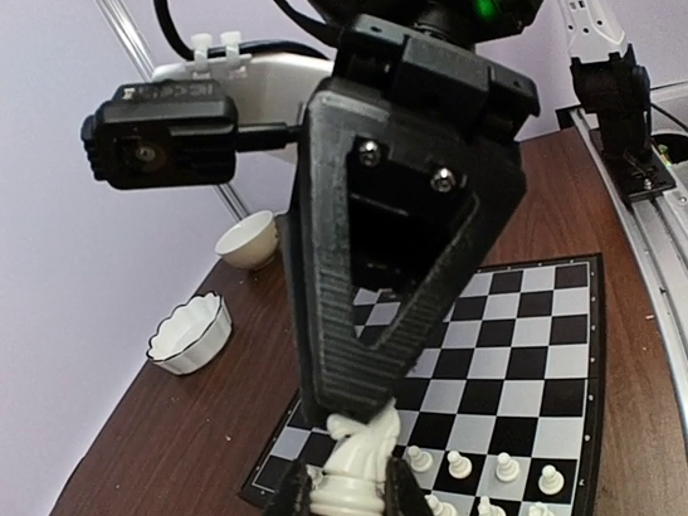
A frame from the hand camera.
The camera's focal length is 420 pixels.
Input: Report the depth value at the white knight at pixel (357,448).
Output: 8.8 centimeters
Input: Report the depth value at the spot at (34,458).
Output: 45.3 centimeters
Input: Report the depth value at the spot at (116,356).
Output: 62.5 centimeters
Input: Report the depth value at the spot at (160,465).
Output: 42.2 centimeters
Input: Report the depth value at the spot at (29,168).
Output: 55.0 centimeters
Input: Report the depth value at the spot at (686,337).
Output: 24.8 centimeters
